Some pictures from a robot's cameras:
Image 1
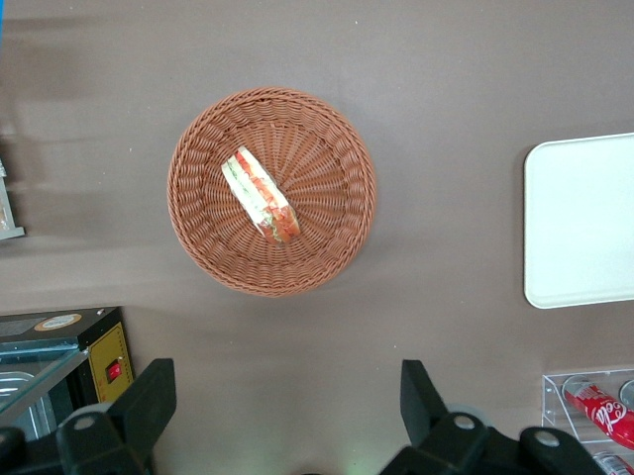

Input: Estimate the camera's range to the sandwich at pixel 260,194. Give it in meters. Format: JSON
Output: {"result_m": 0.481}
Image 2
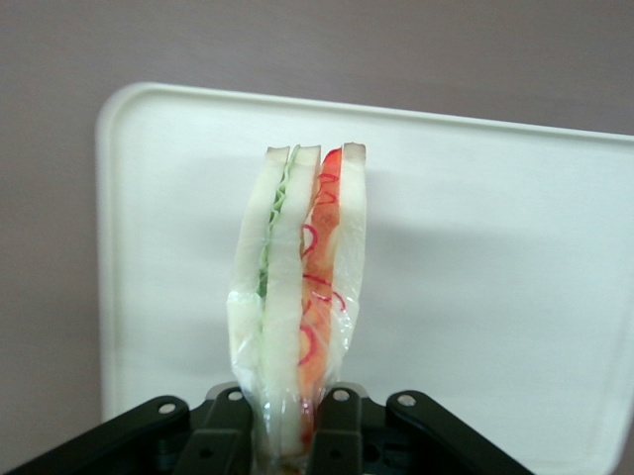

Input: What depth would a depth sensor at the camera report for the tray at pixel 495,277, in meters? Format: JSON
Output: {"result_m": 0.269}
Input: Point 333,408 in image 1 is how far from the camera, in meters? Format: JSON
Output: {"result_m": 0.667}
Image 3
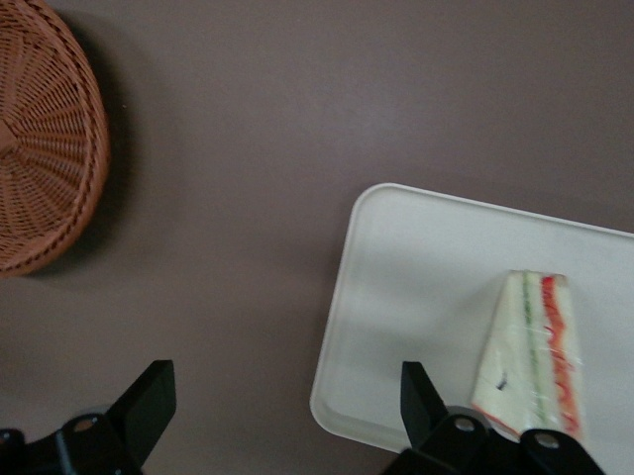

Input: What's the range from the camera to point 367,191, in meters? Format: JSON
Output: {"result_m": 0.360}
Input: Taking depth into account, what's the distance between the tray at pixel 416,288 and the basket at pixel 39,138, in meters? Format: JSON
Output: {"result_m": 0.420}
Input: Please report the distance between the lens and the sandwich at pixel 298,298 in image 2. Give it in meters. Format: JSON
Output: {"result_m": 0.121}
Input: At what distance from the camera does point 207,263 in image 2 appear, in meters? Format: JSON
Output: {"result_m": 0.258}
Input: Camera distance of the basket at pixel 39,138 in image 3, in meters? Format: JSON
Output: {"result_m": 0.402}
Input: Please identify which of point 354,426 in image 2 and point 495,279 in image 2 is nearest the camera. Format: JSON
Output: {"result": "point 354,426 in image 2"}
